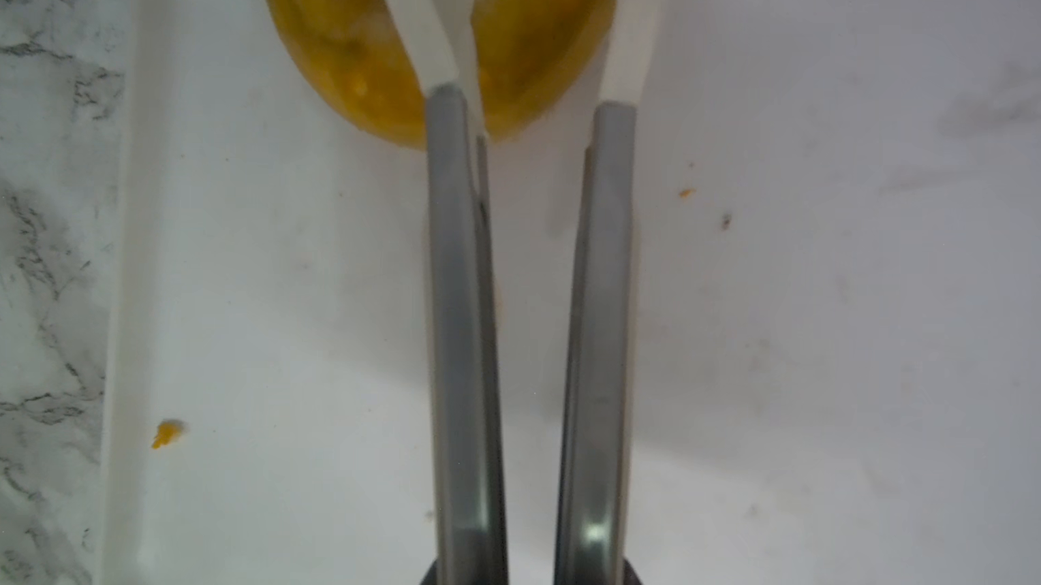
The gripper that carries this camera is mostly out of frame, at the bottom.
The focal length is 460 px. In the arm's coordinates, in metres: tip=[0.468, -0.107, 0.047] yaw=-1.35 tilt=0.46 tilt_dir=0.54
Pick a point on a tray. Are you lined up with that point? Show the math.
Tray: pixel (896, 466)
Going straight down, the gripper lands at: (542, 502)
Offset right in the image ≈ 0.089 m
Offset up in the image ≈ 0.015 m
Image right, in the arm's axes = (cos(yaw), sin(yaw)) = (cos(-1.35), sin(-1.35)) = (0.219, -0.976)
Image up, in the arm's axes = (-sin(yaw), cos(yaw)) = (0.976, 0.219)
Move = offset right × image right + offset up × image up = 0.089 × (0.219, -0.976) + 0.015 × (0.976, 0.219) = (0.034, -0.084) m
Target = tip + move = (0.468, -0.107) + (0.034, -0.084) = (0.502, -0.191) m
Length of the move = √(0.034² + (-0.084)²) = 0.091 m
Lined up (within 0.02 m)? 0.091 ≥ 0.02, so no
